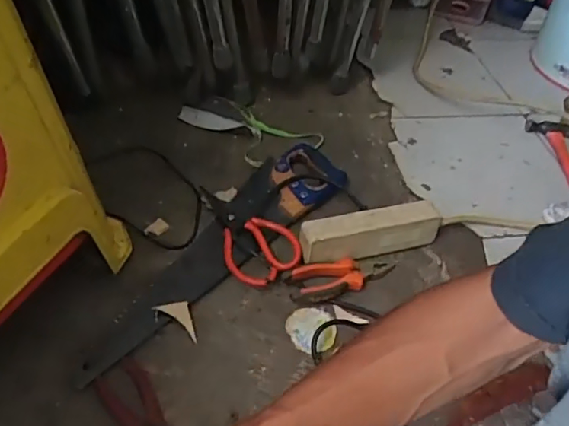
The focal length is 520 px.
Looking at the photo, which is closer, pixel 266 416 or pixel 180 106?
pixel 266 416

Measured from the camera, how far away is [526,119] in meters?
0.988

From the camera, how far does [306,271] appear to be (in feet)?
2.236

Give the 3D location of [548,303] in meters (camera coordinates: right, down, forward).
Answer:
(0.172, 0.059, 0.342)

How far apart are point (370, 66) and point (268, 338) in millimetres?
620

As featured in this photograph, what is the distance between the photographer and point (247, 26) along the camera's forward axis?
0.832m

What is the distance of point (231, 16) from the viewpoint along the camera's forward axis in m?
0.802

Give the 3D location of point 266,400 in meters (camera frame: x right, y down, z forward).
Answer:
(-0.021, 0.214, 0.591)

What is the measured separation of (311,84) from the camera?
3.178 feet

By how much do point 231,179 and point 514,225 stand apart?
1.431 ft

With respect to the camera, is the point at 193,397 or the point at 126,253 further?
the point at 126,253

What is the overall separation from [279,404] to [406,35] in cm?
101.1

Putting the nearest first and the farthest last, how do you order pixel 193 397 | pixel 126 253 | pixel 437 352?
pixel 437 352, pixel 193 397, pixel 126 253

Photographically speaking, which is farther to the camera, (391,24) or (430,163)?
(391,24)

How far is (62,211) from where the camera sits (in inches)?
21.42

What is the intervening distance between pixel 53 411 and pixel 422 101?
806 millimetres

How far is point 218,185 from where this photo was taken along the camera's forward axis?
2.608ft

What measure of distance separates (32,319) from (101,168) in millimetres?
254

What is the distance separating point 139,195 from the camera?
29.72 inches

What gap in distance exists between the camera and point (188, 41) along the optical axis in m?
0.822

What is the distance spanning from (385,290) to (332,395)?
346mm

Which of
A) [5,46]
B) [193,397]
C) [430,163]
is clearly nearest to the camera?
[5,46]

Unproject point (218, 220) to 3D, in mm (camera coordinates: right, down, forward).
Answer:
(-93, 11, 738)
